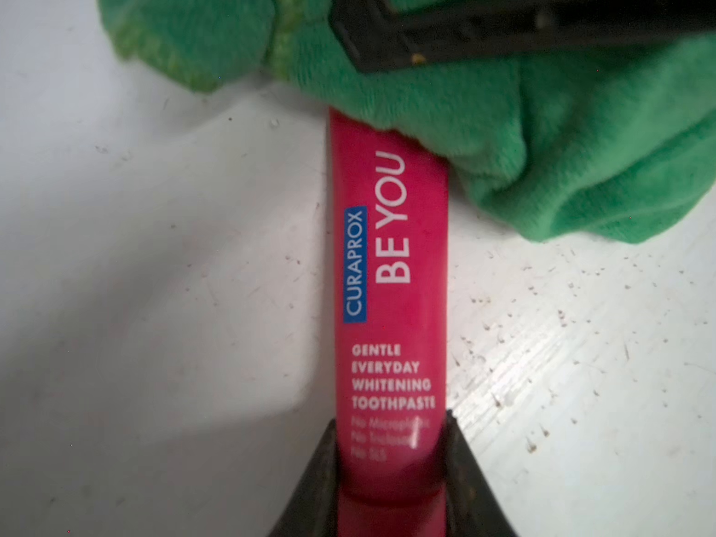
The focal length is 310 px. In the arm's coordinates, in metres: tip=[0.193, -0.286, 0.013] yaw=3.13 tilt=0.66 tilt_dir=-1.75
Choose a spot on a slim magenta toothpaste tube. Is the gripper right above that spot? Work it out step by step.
Slim magenta toothpaste tube: at (391, 296)
Spot straight below the gripper: (387, 430)
Error right in the picture: about -0.001 m
Error up in the picture: about 0.037 m
Picture right, in the arm's axes = (cos(yaw), sin(yaw)) = (cos(3.13), sin(3.13)) = (-1.000, 0.012)
Picture up, in the arm's axes = (-sin(yaw), cos(yaw)) = (-0.012, -1.000)
Move = error right * picture right + error up * picture up = -0.001 * (-1.000, 0.012) + 0.037 * (-0.012, -1.000) = (0.001, -0.037) m
Goal = tip + move = (0.193, -0.286) + (0.001, -0.037) = (0.194, -0.323) m
Distance to move = sqrt(0.001^2 + (-0.037)^2) = 0.037 m
Lined up (within 0.02 m)? 0.037 >= 0.02, so no
